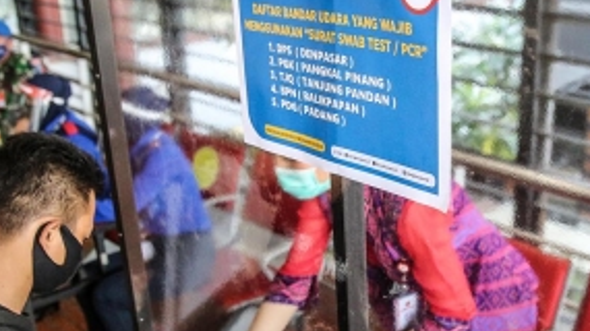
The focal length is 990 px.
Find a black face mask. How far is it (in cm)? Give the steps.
Position in the image: (48, 267)
Edge pixels: (32, 290), (75, 238)
Size in pixels = sqrt((75 - 32)^2 + (290 - 238)^2) = 67 px
True size: about 11.9 cm
Depth = focal length * true size / size in pixels = 990 * 11.9 / 67 = 175.8 cm
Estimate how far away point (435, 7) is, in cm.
110.0
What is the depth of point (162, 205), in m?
1.946
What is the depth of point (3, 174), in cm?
165.7
